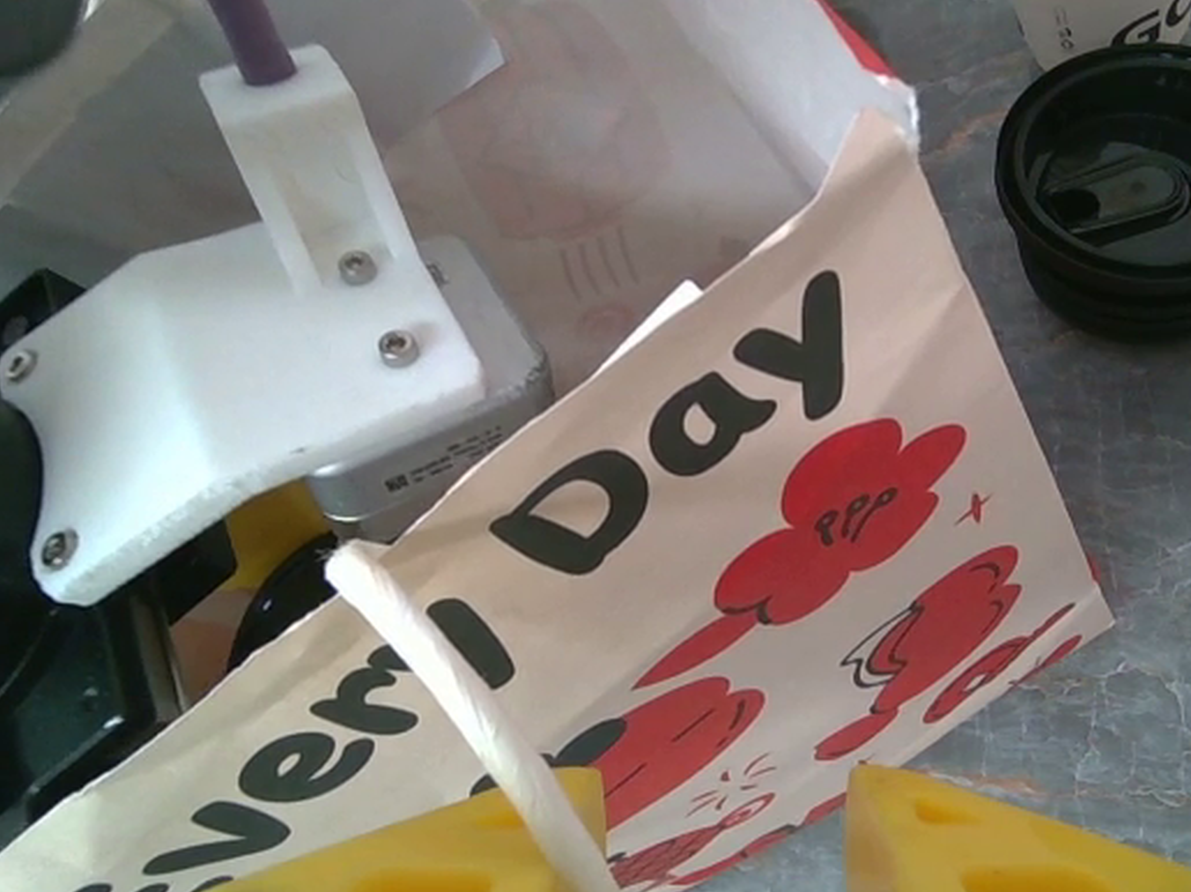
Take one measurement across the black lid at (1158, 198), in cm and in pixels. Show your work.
Physical size ≈ 9.3 cm
Endpoints: (1158, 45), (1158, 338)
Size in pixels = 338 - 45 = 293 px
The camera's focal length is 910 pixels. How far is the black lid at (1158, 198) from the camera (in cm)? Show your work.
Depth = focal length * physical size / size in pixels = 910 * 9.3 / 293 = 28.9 cm
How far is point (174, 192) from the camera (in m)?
0.164
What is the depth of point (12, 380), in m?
0.144
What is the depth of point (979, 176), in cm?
37.0
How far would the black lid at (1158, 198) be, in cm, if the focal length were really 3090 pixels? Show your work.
Depth = focal length * physical size / size in pixels = 3090 * 9.3 / 293 = 98.1 cm
